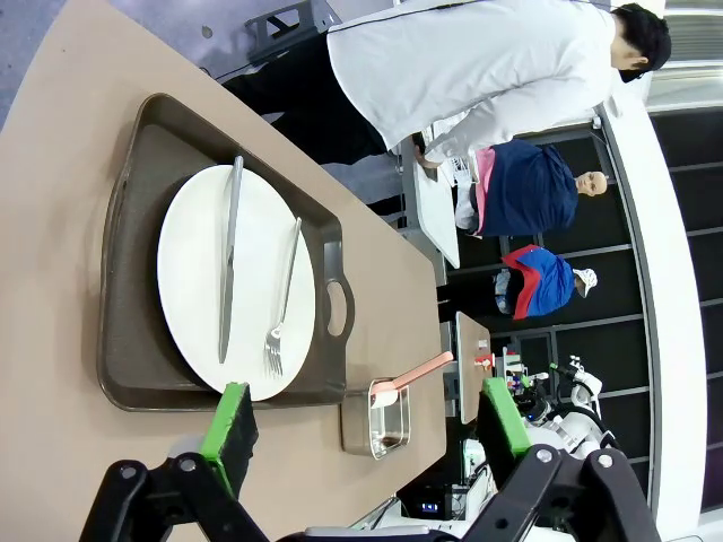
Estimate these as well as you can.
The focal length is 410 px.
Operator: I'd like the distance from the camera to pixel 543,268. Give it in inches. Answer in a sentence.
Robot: Pixel 543,268 lies at roughly 117.7 inches from the camera.
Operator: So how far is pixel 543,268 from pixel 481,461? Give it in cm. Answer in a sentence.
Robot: The real-world distance between pixel 543,268 and pixel 481,461 is approximately 165.9 centimeters.
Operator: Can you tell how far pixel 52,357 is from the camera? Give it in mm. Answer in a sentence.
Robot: Seen from the camera, pixel 52,357 lies at a depth of 236 millimeters.
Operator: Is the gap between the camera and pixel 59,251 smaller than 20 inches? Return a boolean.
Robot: true
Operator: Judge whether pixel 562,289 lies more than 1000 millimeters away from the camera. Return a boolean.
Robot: true
